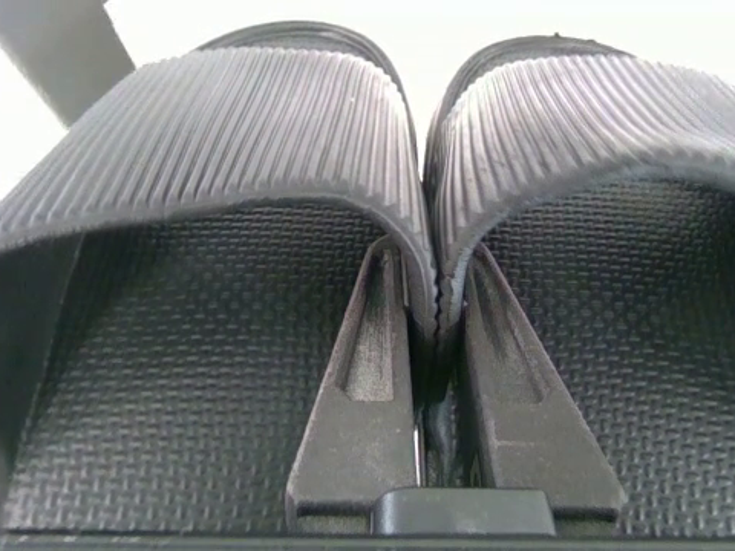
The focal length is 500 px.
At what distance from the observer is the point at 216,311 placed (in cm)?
11.5

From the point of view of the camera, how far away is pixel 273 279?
118 mm

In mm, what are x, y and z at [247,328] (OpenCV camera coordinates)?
(-27, 12, 113)

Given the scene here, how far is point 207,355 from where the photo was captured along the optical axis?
0.110 meters

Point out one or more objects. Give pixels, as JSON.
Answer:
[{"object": "black ribbed rubber slippers", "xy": [271, 153]}]

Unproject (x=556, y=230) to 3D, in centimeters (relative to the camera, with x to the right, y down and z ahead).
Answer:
(4.5, -1.1, 11.8)

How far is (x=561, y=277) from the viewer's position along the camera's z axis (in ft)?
0.377

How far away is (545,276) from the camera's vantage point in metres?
0.115

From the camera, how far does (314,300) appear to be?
11.5cm

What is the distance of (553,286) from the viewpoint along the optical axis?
0.376 ft

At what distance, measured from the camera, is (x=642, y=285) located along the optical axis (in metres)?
0.115
